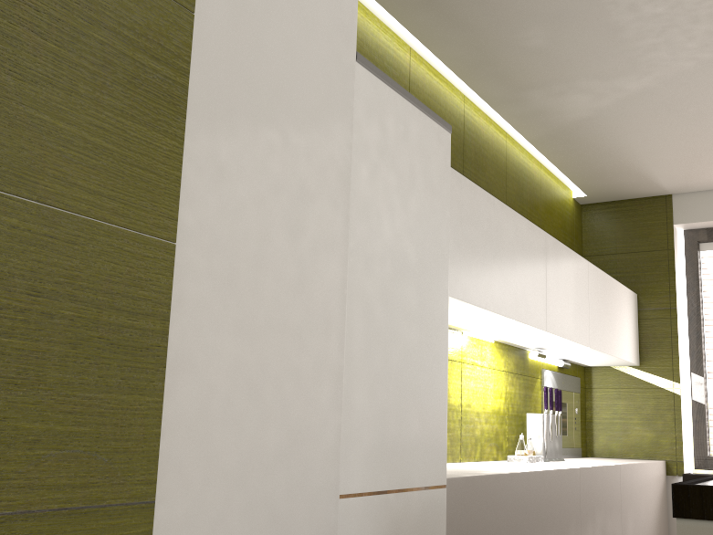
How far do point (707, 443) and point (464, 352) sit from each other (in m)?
2.11

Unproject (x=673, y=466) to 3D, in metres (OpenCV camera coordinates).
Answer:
(1.82, 1.14, 4.60)

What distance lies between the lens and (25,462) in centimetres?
108

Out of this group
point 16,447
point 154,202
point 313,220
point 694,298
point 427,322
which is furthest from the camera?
point 694,298

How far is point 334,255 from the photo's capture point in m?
1.77

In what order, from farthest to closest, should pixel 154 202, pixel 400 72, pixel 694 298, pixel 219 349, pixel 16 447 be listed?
1. pixel 694 298
2. pixel 400 72
3. pixel 219 349
4. pixel 154 202
5. pixel 16 447

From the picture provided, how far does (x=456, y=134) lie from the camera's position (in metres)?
3.54

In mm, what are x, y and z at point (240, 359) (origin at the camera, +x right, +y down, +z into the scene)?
(-210, 166, 1473)

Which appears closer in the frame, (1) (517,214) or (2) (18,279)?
(2) (18,279)

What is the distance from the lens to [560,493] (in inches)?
117

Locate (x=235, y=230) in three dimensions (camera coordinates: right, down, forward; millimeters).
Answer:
(-220, -68, 1489)

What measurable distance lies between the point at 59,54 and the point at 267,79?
499 mm

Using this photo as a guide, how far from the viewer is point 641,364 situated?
4795 millimetres

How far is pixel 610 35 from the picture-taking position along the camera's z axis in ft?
9.77

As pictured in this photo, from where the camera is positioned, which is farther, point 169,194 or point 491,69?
point 491,69

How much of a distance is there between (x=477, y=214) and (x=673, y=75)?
3.78 ft

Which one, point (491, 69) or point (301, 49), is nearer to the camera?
point (301, 49)

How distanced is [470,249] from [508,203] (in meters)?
1.36

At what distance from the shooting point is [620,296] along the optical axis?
14.8 ft

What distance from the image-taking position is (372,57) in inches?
116

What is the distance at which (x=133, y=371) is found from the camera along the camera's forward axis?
49.3 inches

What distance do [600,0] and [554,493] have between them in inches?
68.6

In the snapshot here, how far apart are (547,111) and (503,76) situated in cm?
45
